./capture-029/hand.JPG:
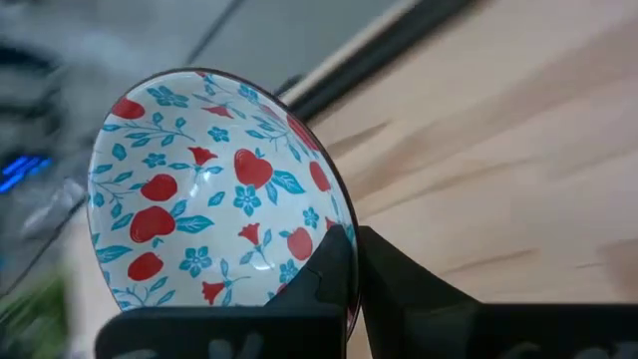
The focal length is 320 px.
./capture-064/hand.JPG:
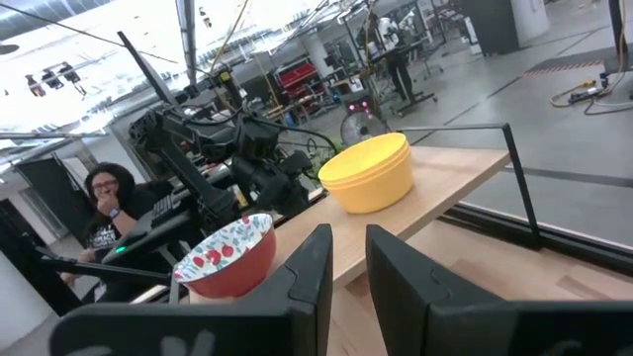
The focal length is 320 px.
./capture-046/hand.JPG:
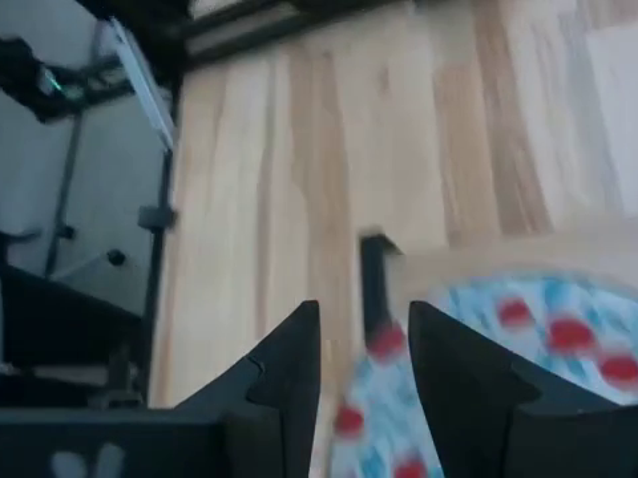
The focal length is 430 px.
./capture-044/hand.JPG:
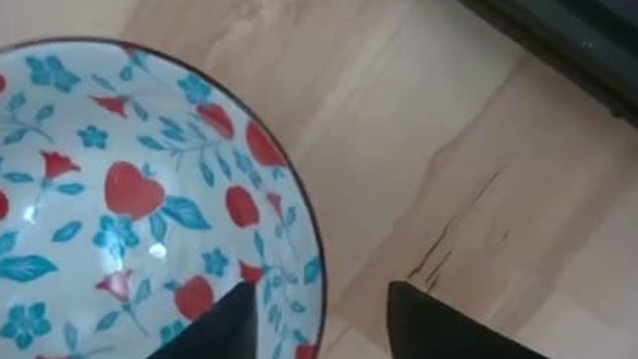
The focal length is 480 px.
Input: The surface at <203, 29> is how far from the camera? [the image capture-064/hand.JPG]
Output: 392.5 centimeters
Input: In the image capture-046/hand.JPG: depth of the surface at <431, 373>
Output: 8.8 centimeters
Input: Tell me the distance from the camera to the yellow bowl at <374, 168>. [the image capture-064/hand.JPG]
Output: 35.6 centimeters
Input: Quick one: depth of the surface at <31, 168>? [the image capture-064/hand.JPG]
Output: 333.9 centimeters
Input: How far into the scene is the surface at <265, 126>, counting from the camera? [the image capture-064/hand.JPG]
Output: 57.8 centimeters
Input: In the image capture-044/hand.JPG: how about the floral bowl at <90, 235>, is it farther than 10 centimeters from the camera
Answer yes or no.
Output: Yes
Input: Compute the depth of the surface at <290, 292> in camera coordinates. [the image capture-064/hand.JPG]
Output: 6.2 centimeters
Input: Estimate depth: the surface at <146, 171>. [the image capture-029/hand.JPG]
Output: 15.4 centimeters
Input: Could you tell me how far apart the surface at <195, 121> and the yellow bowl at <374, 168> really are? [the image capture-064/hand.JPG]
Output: 45.5 centimeters
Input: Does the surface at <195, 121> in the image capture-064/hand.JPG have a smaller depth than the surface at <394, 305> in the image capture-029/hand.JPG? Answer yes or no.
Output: No
